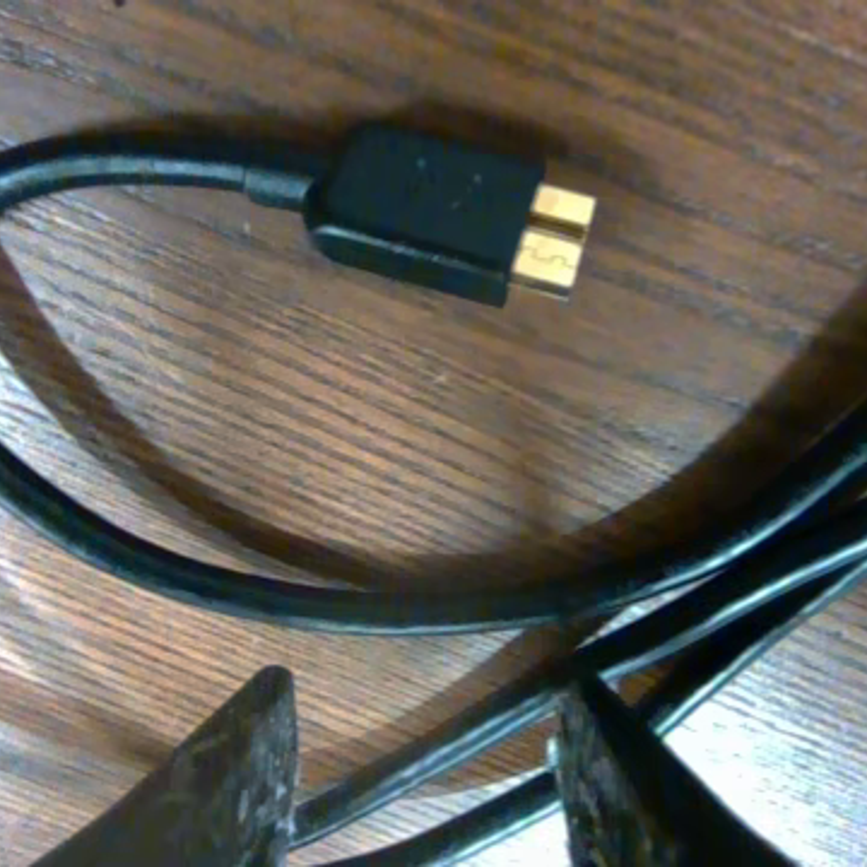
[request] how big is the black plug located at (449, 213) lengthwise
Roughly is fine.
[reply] around 27 millimeters
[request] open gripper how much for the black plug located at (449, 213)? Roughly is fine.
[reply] around 14 millimeters
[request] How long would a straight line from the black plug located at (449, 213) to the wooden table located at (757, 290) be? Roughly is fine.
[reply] around 38 millimeters
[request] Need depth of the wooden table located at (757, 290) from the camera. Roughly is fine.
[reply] around 89 millimeters
